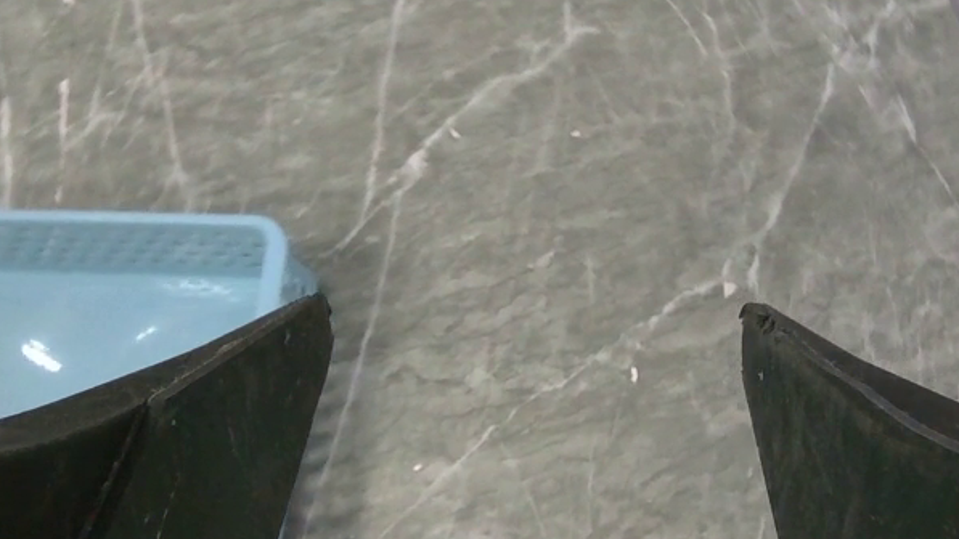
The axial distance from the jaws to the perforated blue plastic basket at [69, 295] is 15.5 centimeters.
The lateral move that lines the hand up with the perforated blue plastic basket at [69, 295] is 28.9 centimeters left.
